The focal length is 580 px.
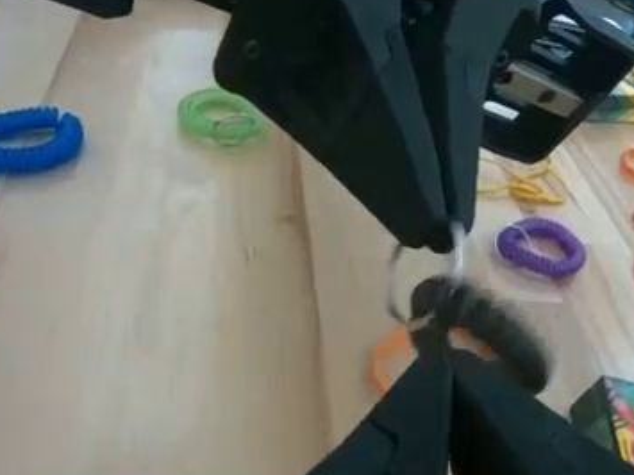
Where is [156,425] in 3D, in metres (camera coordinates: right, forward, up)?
(-0.055, 0.209, -0.066)

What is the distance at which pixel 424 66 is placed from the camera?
14.7cm

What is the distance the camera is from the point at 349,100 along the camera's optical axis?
136mm

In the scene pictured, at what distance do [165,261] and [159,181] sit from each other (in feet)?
0.186

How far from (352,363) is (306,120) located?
12.5 cm

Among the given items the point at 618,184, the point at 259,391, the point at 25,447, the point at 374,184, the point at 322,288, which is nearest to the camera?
the point at 374,184

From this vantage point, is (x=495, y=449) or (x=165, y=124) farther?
(x=165, y=124)

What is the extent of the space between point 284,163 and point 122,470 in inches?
7.50

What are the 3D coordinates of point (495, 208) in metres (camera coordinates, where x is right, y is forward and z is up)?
(0.110, 0.346, 0.018)

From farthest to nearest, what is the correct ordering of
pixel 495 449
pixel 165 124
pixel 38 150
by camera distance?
pixel 165 124 > pixel 38 150 > pixel 495 449

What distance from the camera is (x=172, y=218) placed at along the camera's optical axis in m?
0.289

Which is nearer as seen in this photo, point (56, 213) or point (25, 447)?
point (25, 447)

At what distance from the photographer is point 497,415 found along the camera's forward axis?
0.073 m

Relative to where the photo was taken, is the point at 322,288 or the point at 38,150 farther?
the point at 38,150

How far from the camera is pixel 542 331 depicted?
0.275m

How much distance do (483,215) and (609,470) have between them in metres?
0.291

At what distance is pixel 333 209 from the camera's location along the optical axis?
0.316 m

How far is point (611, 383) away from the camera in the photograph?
0.221 metres

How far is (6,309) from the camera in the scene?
23.6cm

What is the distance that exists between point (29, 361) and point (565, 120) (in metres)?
0.212

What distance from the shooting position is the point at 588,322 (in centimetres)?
28.7

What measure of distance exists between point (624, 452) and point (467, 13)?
16.4 cm

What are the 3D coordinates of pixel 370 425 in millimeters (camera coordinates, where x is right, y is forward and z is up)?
(7, 71, -24)
